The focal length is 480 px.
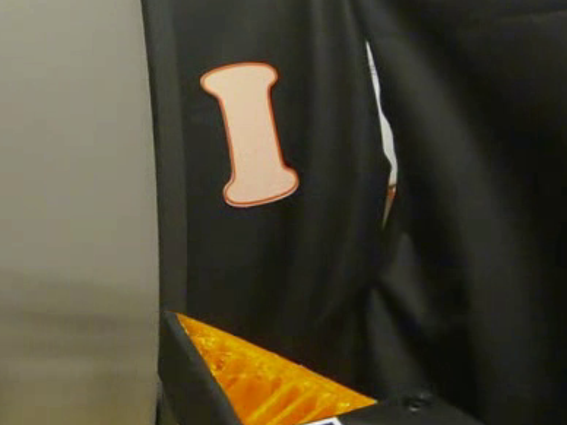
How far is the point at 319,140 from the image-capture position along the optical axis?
101.1 cm

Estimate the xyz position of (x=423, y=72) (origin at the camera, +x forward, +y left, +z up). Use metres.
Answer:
(0.910, -0.316, 0.293)

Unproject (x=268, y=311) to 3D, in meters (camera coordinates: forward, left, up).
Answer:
(0.995, 0.018, -0.239)

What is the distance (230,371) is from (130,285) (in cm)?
17.2

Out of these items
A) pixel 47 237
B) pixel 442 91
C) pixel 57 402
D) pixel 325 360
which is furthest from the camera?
pixel 325 360

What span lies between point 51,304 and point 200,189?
0.626m

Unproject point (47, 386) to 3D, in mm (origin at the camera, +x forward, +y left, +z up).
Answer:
(263, 138, -139)

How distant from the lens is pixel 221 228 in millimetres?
896

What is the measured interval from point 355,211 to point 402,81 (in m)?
0.329

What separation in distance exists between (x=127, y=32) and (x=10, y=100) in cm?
8.1

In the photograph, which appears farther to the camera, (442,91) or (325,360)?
(325,360)

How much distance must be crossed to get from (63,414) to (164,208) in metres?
0.183

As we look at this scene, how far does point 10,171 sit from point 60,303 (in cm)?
9.7

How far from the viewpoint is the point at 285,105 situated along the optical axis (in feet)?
3.171

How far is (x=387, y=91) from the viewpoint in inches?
39.67

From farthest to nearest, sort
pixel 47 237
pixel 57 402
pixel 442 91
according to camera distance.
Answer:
pixel 442 91, pixel 57 402, pixel 47 237

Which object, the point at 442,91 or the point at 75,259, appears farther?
the point at 442,91

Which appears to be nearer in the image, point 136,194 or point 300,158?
point 136,194

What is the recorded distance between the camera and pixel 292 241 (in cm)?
99.8

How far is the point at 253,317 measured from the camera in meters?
0.979

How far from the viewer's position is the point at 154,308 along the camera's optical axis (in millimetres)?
294

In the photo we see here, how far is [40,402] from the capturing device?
0.264 m

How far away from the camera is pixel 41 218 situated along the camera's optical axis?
8.92 inches
